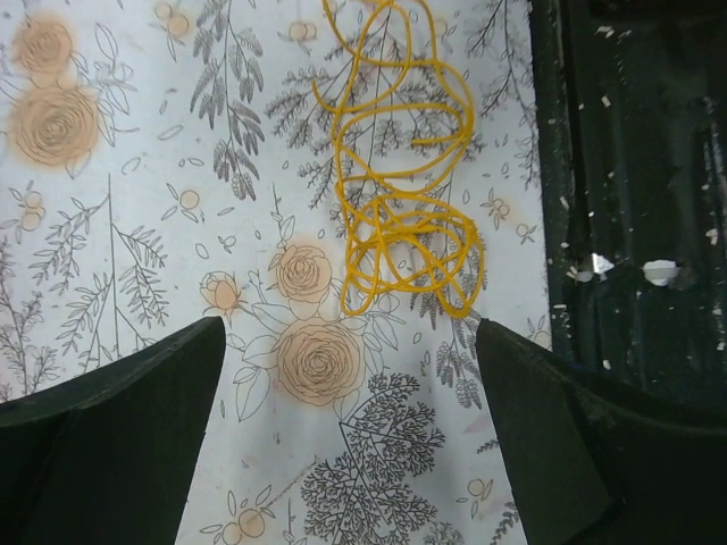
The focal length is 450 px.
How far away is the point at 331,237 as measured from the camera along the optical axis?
0.687 feet

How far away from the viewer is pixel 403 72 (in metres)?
0.216

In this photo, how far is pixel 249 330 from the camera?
206 millimetres

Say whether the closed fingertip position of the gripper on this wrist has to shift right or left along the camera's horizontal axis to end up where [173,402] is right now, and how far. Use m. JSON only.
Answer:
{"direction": "left", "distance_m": 0.042}

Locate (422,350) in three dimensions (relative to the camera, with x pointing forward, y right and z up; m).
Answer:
(0.205, 0.031, -0.034)

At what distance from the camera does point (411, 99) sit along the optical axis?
215 mm

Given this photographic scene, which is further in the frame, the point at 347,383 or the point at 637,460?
the point at 347,383

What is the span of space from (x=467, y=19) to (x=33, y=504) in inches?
9.68

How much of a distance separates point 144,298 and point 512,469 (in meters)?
0.172

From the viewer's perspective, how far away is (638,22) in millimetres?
220

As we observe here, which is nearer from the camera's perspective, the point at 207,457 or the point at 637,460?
the point at 637,460

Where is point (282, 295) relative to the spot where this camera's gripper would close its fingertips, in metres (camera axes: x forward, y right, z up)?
(0.058, -0.032, 0.009)

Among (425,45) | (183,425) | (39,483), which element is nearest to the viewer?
(39,483)

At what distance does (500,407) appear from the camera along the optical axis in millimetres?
123

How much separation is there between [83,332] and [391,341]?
143 millimetres

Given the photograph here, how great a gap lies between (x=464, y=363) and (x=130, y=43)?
0.737 feet

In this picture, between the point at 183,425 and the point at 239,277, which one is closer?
the point at 183,425

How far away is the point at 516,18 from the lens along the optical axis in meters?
0.219

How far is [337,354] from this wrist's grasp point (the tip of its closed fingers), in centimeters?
5.8

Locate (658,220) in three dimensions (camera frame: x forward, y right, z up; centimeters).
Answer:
(21.2, 14.6, 2.7)

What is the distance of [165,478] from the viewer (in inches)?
4.05

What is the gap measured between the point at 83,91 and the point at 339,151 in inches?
5.11

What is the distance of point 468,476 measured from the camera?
0.199 metres

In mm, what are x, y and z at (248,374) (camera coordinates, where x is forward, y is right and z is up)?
(204, -49, -45)

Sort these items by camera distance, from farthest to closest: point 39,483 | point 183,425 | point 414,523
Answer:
point 414,523
point 183,425
point 39,483

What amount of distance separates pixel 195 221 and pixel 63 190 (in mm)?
67

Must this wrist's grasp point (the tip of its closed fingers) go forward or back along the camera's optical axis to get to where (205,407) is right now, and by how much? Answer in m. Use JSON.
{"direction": "back", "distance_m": 0.020}
